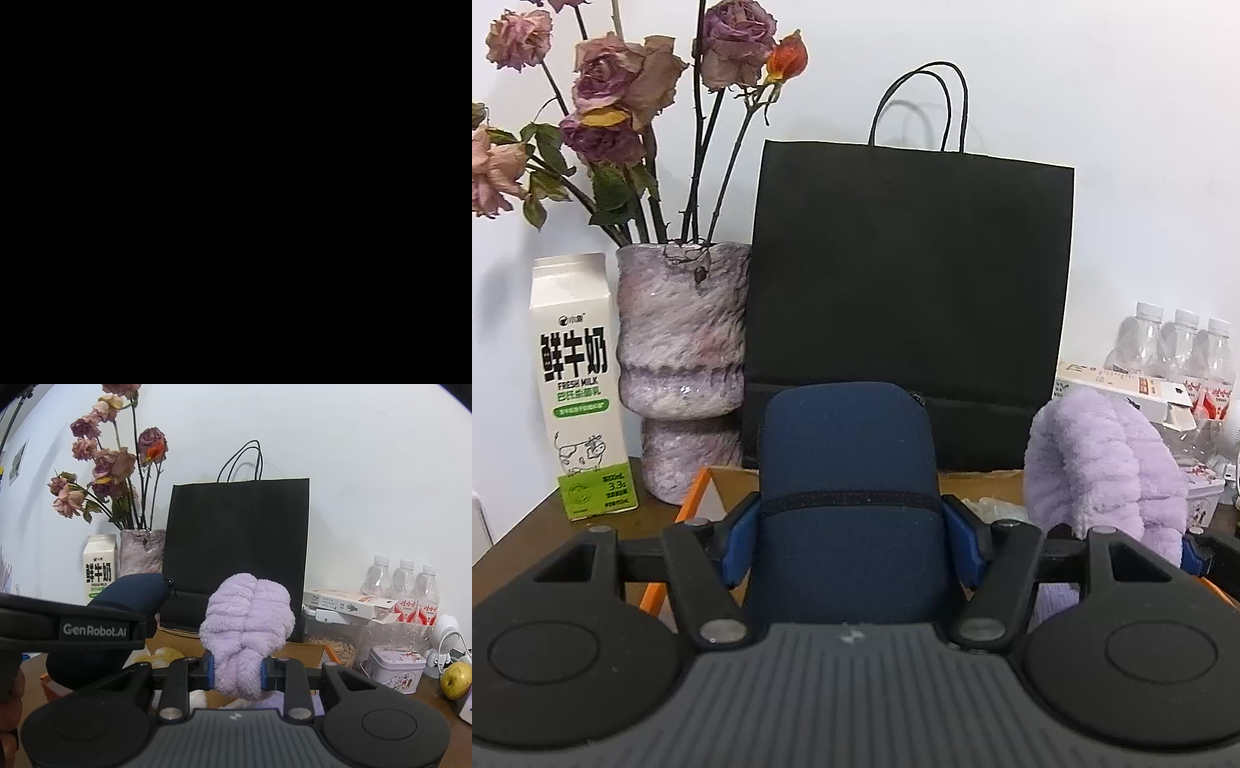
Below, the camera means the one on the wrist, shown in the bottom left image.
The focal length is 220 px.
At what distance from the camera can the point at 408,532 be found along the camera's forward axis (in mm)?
344

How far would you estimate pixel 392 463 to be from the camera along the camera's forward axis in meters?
0.321

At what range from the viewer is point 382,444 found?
0.317 metres

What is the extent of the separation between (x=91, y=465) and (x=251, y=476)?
23.57 inches

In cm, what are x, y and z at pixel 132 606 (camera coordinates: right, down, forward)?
(-8.3, 0.7, 16.1)

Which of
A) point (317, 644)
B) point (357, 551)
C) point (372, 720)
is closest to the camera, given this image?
point (372, 720)

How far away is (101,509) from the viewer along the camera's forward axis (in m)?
0.384

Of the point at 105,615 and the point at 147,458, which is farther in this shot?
the point at 147,458

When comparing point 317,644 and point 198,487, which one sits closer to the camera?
point 317,644

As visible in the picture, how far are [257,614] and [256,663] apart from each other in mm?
32

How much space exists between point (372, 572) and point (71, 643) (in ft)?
1.516

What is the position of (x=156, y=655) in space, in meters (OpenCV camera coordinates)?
(-0.113, 0.082, 0.290)

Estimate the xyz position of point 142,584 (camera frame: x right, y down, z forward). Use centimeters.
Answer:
(-8.5, -1.2, 18.6)

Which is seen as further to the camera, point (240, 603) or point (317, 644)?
point (317, 644)

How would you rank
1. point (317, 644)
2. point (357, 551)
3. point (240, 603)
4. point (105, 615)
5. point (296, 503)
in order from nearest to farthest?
point (105, 615), point (240, 603), point (296, 503), point (317, 644), point (357, 551)

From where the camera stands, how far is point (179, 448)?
0.453 metres

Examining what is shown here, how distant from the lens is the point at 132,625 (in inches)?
4.24

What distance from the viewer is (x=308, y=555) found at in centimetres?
42.2

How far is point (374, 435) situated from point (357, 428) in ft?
0.149

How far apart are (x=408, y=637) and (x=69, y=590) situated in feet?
3.441

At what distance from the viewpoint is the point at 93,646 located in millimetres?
80

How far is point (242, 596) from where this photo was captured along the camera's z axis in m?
0.144

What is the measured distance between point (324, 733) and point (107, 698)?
6.6 cm
